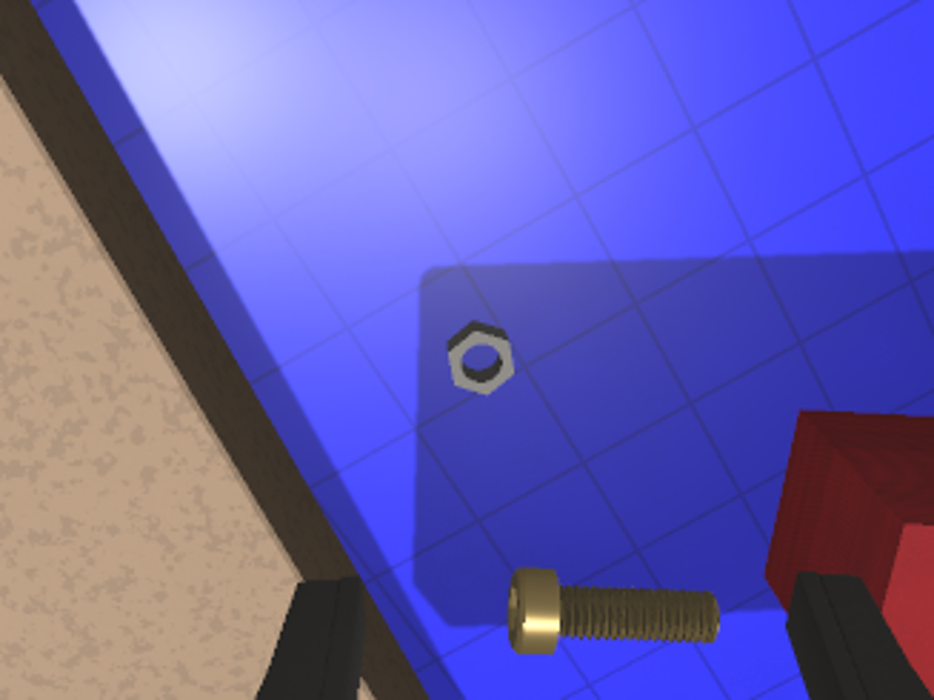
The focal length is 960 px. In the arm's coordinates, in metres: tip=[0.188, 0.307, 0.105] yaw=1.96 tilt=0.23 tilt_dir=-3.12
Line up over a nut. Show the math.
Nut: at (481, 375)
Going straight down, the gripper lands at: (495, 308)
Gap right in the picture ≈ -0.003 m
Gap up in the picture ≈ -0.014 m
Picture right, in the arm's axes = (cos(yaw), sin(yaw)) = (cos(1.96), sin(1.96)) = (-0.379, 0.925)
Picture up, in the arm's axes = (-sin(yaw), cos(yaw)) = (-0.925, -0.379)
Move = gap right × picture right + gap up × picture up = -0.003 × (-0.379, 0.925) + (-0.014) × (-0.925, -0.379) = (0.014, 0.003) m
Target = tip + move = (0.188, 0.307) + (0.014, 0.003) = (0.202, 0.310) m
Length of the move = √(0.014² + 0.003²) = 0.014 m
Lined up already (within 0.02 m)? 0.014 < 0.02, so yes
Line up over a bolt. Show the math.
Bolt: at (604, 612)
Going straight down, the gripper lands at: (495, 308)
Gap right in the picture ≈ 0.024 m
Gap up in the picture ≈ -0.068 m
Picture right, in the arm's axes = (cos(yaw), sin(yaw)) = (cos(1.96), sin(1.96)) = (-0.379, 0.925)
Picture up, in the arm's axes = (-sin(yaw), cos(yaw)) = (-0.925, -0.379)
Move = gap right × picture right + gap up × picture up = 0.024 × (-0.379, 0.925) + (-0.068) × (-0.925, -0.379) = (0.054, 0.048) m
Target = tip + move = (0.188, 0.307) + (0.054, 0.048) = (0.242, 0.355) m
Length of the move = √(0.054² + 0.048²) = 0.072 m
Lined up already (within 0.02 m)? 0.072 ≥ 0.02, so no
